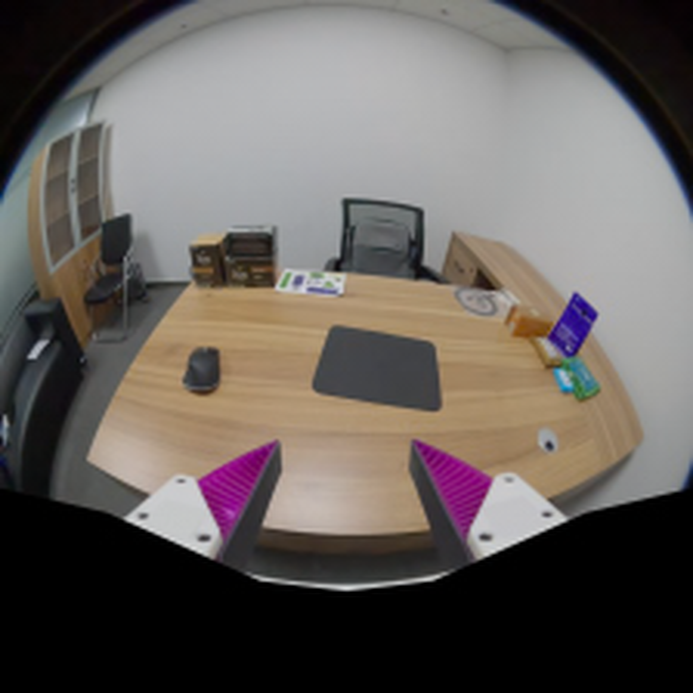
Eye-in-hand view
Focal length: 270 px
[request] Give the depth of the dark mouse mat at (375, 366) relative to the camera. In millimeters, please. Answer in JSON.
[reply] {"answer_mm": 564}
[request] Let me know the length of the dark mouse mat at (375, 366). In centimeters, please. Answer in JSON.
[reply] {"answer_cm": 25.8}
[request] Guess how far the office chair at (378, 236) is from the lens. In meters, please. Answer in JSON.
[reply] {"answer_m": 1.155}
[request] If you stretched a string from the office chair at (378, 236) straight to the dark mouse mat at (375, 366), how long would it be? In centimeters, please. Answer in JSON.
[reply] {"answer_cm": 80.3}
